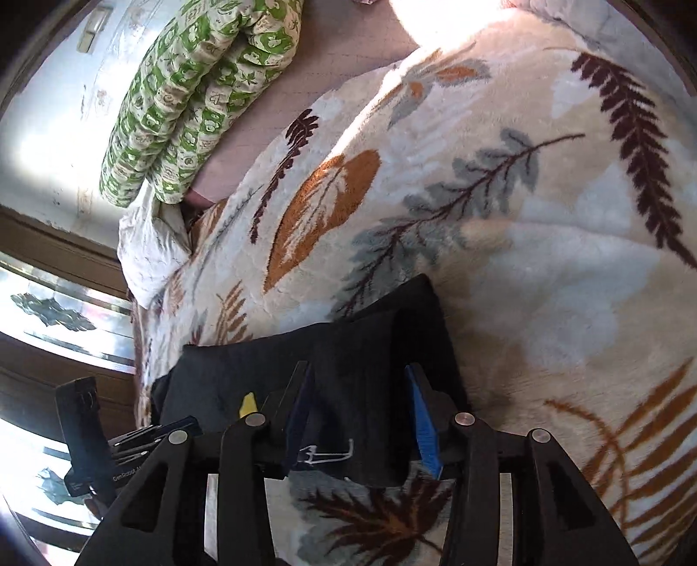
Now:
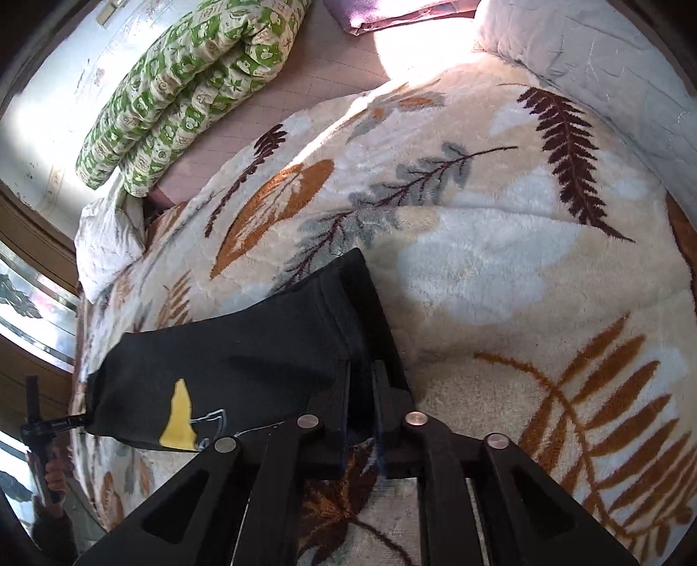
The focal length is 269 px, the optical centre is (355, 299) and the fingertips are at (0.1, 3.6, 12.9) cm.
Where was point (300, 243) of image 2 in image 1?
[356, 257]
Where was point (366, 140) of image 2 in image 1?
[410, 125]
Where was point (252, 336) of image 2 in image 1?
[318, 363]
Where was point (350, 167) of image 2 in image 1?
[399, 161]
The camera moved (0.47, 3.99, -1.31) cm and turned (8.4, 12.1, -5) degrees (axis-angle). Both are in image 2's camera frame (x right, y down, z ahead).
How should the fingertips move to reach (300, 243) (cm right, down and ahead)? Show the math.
In image 1: (356, 257)
Lens distortion: small
With the camera's turn undone = (356, 257) rotated by (-8.4, -12.1, 5) degrees = (301, 294)
Disparity in y = 294 - 243 = 51 px
Pixels from centre = 294 - 299 = -5 px
Depth = (focal length * move down - pixels from centre * move ahead) / disparity = (269 * 3.99 - (-5) * (-1.31)) / 51 = (1073.31 - 6.55) / 51 = 1066.76 / 51 = 20.9 cm
Right of the camera ~ -4.4 cm
Down from the camera ~ -4.4 cm
Offset = (right, down, depth) - fingertips = (-4.4, -4.4, 20.9) - (0.1, 3.6, 12.9) = (-4.5, -8.0, 8.0) cm
Would the fingertips close on that exact spot? no
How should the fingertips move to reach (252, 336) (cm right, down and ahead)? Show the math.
In image 1: (318, 363)
Lens distortion: small
With the camera's turn undone = (318, 363) rotated by (-8.4, -12.1, 5) degrees = (246, 405)
Disparity in y = 405 - 336 = 69 px
Pixels from centre = 405 - 299 = 106 px
Depth = (focal length * move down - pixels from centre * move ahead) / disparity = (269 * 3.99 - 106 * (-1.31)) / 69 = (1073.31 - (-138.86)) / 69 = 1212.17 / 69 = 17.6 cm
Right of the camera ~ -7.1 cm
Down from the camera ~ 2.6 cm
Offset = (right, down, depth) - fingertips = (-7.1, 2.6, 17.6) - (0.1, 3.6, 12.9) = (-7.2, -1.0, 4.7) cm
Would the fingertips close on that exact spot? no
